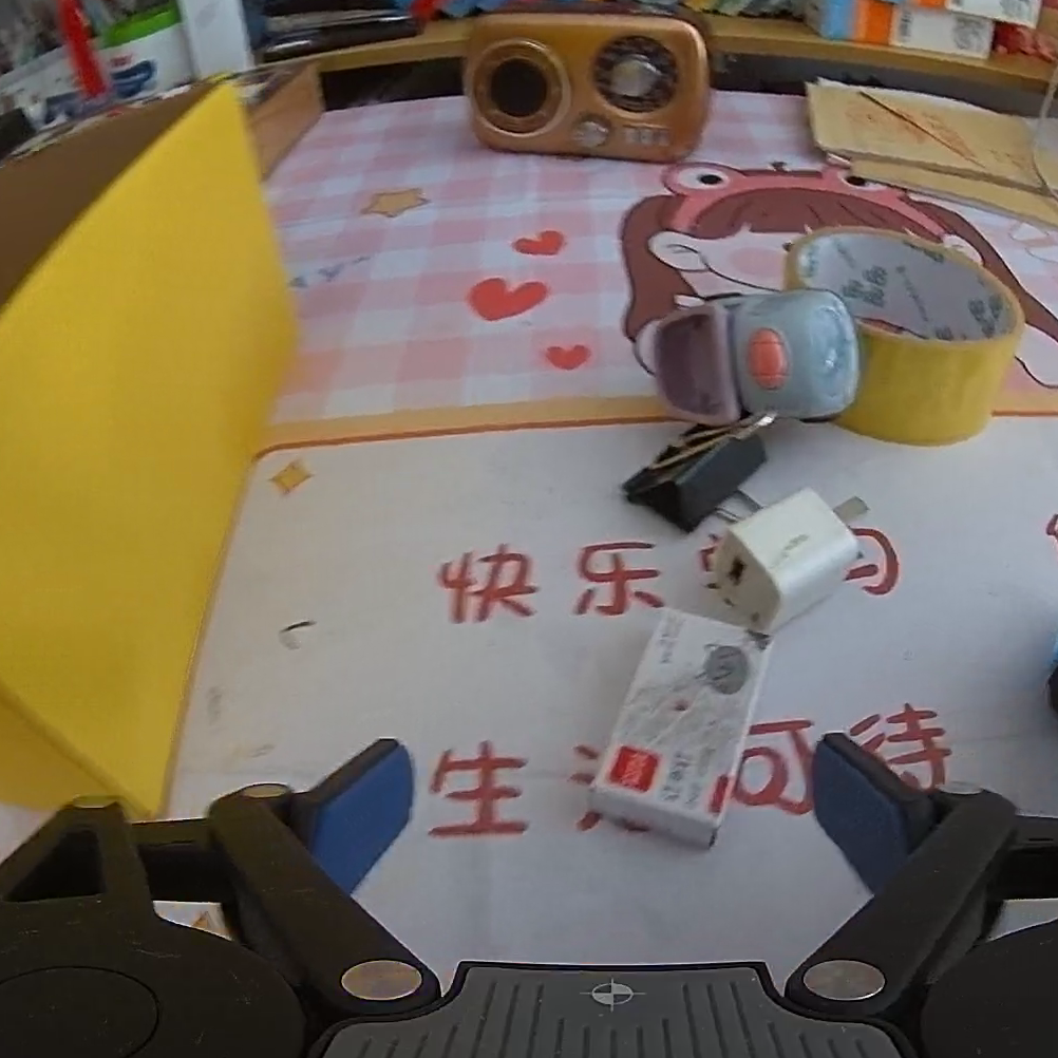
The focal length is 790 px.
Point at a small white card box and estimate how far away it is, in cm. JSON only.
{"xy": [681, 729], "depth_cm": 17.9}
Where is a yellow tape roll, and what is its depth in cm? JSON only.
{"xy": [910, 348], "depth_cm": 23.2}
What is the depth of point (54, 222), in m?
0.23
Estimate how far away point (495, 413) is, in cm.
26.9
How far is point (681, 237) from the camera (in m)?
0.35
